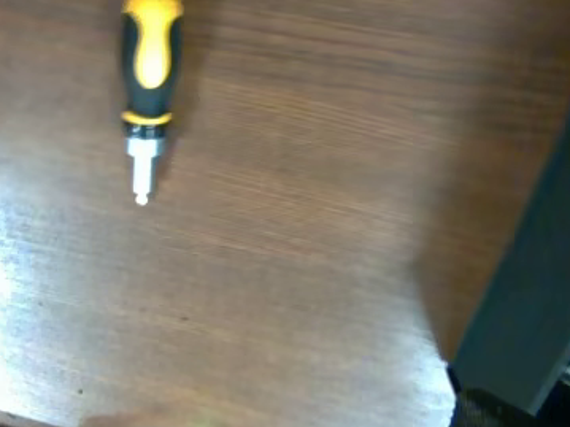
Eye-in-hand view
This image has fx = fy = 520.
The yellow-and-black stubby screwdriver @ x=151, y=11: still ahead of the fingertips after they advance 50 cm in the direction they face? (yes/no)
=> No.
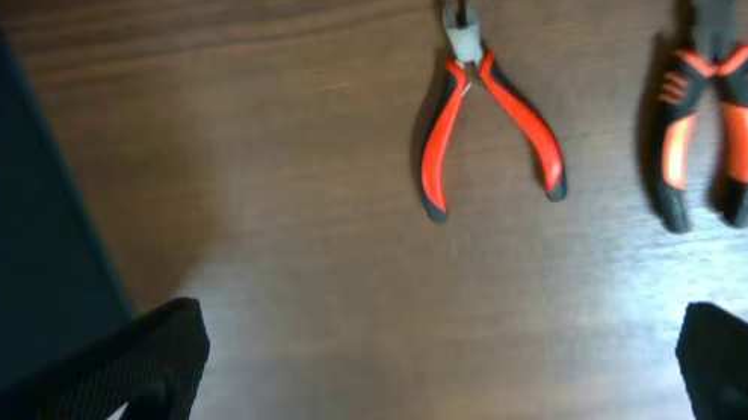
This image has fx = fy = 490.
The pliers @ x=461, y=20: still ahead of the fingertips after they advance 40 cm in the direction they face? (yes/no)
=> No.
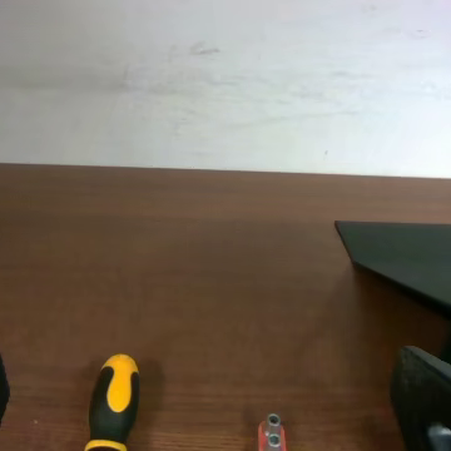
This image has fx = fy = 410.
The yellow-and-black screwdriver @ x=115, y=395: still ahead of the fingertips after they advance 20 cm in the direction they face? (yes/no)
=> No.
